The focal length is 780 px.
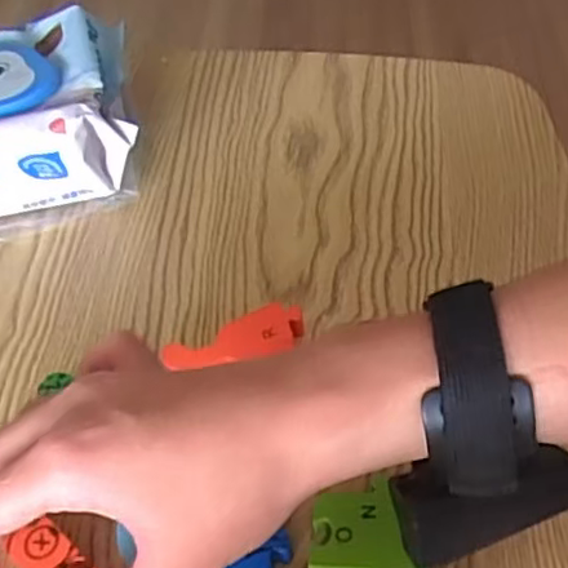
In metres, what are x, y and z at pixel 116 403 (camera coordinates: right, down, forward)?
(-0.056, 0.040, 0.271)

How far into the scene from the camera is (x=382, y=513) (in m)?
0.32

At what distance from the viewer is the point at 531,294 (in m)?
0.26

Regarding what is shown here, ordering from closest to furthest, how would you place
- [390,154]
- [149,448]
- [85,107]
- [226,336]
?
[149,448]
[226,336]
[85,107]
[390,154]

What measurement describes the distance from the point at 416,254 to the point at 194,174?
0.15 metres

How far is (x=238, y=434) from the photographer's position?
0.26 m

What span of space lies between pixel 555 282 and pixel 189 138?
30.1cm

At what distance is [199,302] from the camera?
0.42 m

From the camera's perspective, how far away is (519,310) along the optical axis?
10.11 inches

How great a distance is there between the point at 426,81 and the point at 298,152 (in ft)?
0.35

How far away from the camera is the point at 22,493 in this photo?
0.873 ft

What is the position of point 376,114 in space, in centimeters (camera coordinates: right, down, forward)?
(6.1, -11.1, 50.4)

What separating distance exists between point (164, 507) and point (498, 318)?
0.13 metres

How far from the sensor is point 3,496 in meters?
0.27

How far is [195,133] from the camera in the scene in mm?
505

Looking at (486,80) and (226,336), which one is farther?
(486,80)

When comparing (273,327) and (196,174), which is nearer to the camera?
(273,327)

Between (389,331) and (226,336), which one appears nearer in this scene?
(389,331)

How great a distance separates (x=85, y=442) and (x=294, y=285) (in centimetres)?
17.8

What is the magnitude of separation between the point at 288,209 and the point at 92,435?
218 mm

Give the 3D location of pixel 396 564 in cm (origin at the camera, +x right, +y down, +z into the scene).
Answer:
(4.4, 10.8, 30.8)

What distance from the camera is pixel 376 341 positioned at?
0.876 ft

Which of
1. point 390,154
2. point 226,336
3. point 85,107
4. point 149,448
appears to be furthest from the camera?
point 390,154
